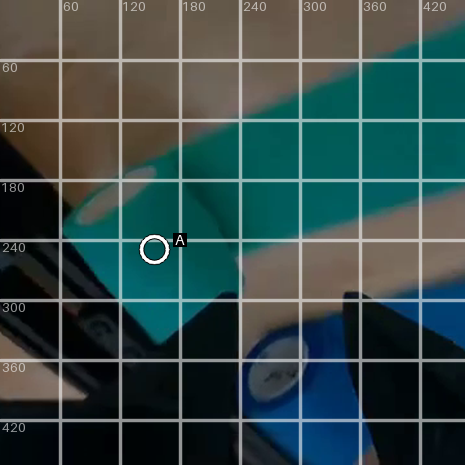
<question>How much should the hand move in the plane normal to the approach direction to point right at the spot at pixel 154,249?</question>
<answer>4.0cm to the left and 0.7cm up, roughly.</answer>
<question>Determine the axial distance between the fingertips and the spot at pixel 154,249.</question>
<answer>2.3cm in the pointing direction.</answer>
